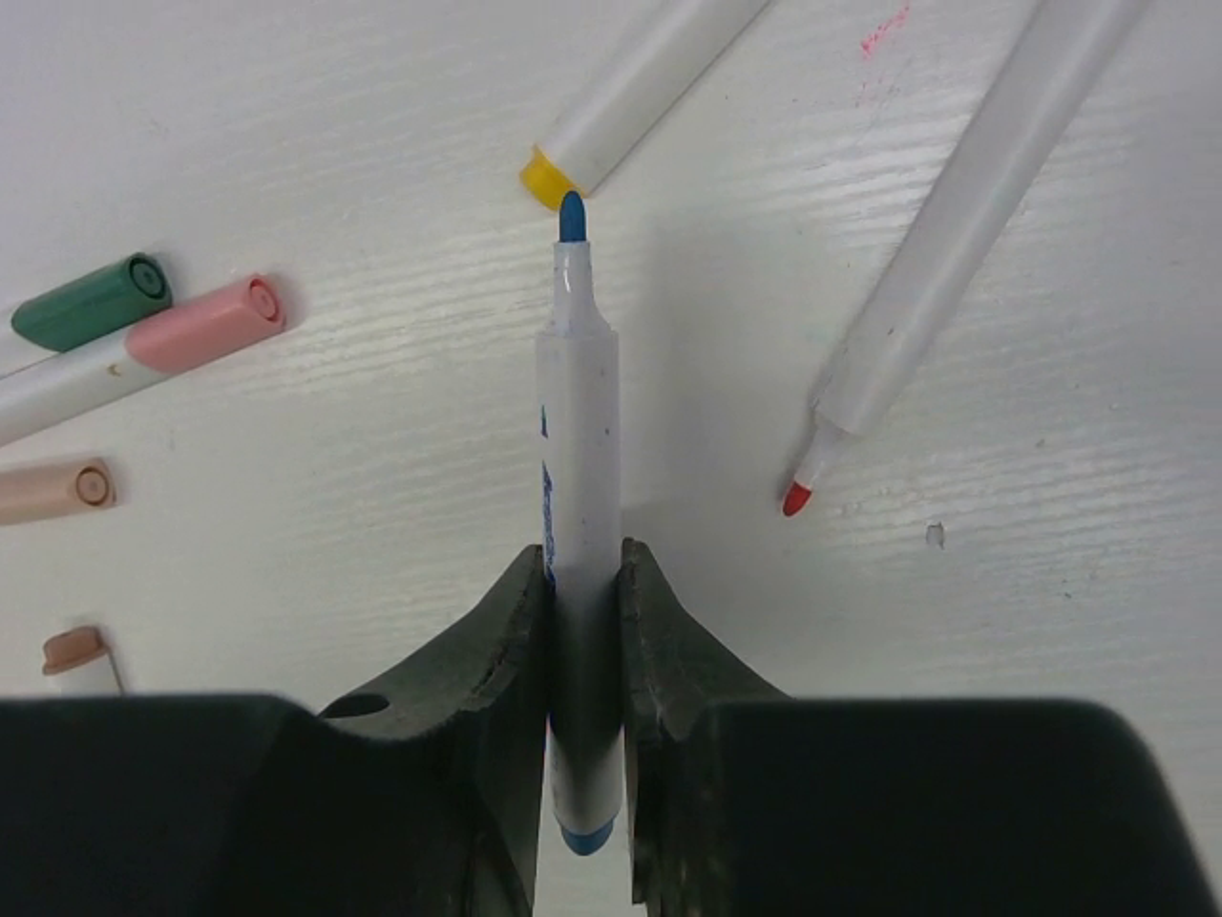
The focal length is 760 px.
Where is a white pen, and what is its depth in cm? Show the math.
Position in the image: (1072, 39)
Edge pixels: (913, 225), (978, 265)
Size in the image = √((978 − 913)² + (265 − 225)²) = 76 px
Actual size ≈ 1.3 cm
Distance from the camera = focal length × actual size / size in the image = 760 × 1.3 / 76 = 13.0 cm
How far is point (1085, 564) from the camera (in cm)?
14.4
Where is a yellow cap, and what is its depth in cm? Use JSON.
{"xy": [541, 176], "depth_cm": 13.6}
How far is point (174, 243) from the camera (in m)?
0.16
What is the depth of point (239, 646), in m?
0.18
